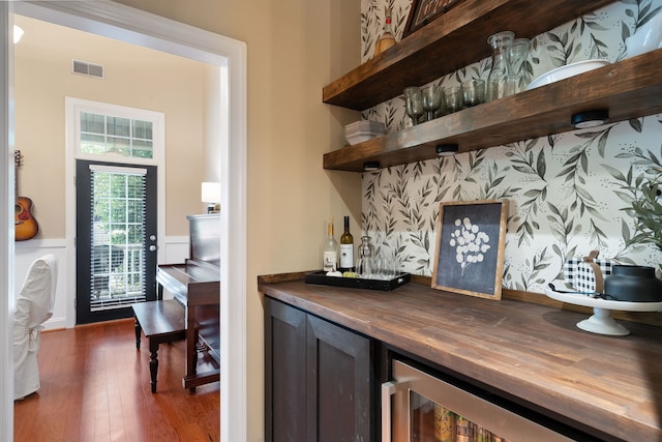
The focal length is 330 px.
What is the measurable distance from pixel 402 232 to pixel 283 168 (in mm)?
717

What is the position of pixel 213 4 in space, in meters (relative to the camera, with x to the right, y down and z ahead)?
(-0.54, -1.00, 1.53)

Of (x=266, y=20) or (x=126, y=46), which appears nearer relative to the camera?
(x=266, y=20)

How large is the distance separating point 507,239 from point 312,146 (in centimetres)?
108

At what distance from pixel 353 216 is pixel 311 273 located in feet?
1.50

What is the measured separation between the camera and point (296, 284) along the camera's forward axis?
5.44ft

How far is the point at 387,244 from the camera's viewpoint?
1860 millimetres

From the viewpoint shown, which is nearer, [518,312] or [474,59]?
[518,312]

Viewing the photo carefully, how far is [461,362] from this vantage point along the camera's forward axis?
0.76m

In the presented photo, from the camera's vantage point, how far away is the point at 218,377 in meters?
2.54

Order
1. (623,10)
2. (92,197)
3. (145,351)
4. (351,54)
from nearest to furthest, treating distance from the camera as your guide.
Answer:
(623,10), (351,54), (145,351), (92,197)

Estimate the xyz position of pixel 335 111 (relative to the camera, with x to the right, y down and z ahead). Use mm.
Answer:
(27, -642, 1941)

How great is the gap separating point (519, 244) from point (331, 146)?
1095 millimetres

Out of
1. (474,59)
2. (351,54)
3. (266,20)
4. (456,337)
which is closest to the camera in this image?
(456,337)

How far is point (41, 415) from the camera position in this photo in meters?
2.12

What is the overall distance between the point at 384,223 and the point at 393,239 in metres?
0.12

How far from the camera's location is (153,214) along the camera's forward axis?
448cm

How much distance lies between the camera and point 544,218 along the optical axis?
48.3 inches

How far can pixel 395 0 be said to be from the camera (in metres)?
1.80

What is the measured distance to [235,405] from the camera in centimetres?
155

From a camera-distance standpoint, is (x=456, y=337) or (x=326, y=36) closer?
(x=456, y=337)

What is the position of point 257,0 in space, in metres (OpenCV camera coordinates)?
(-0.37, -1.10, 1.65)

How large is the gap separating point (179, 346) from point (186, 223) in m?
1.89
